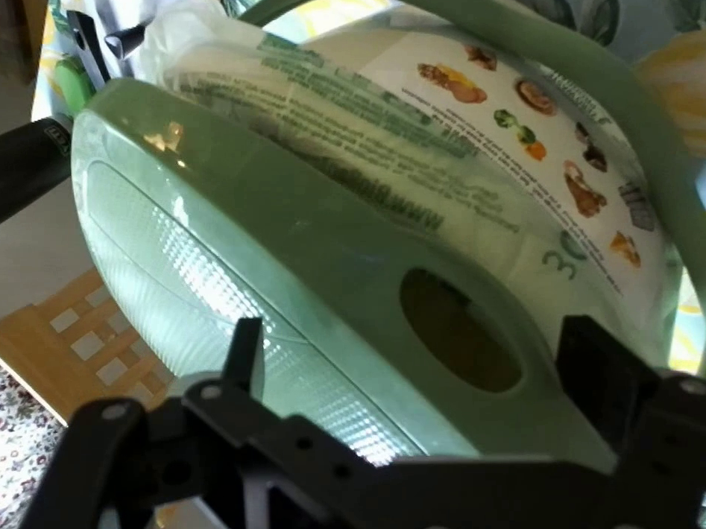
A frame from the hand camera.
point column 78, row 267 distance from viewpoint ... 147 cm
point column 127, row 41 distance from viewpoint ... 47 cm
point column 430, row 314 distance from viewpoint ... 15 cm
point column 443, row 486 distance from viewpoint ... 9 cm
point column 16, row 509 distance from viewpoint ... 121 cm
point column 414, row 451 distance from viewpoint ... 15 cm
